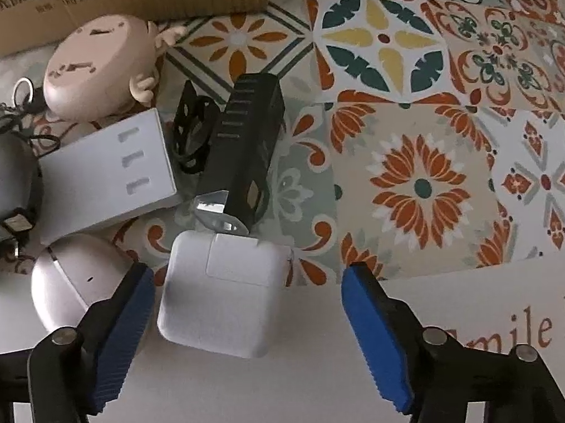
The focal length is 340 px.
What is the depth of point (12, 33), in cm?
19.2
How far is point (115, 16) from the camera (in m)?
0.169
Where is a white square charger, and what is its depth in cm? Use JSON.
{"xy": [222, 302], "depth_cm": 11.6}
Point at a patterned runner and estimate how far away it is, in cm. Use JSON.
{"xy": [465, 132], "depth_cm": 16.3}
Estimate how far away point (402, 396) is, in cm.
6.0
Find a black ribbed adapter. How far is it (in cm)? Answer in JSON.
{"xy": [247, 143], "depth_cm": 13.9}
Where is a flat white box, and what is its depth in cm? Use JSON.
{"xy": [112, 180], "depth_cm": 15.0}
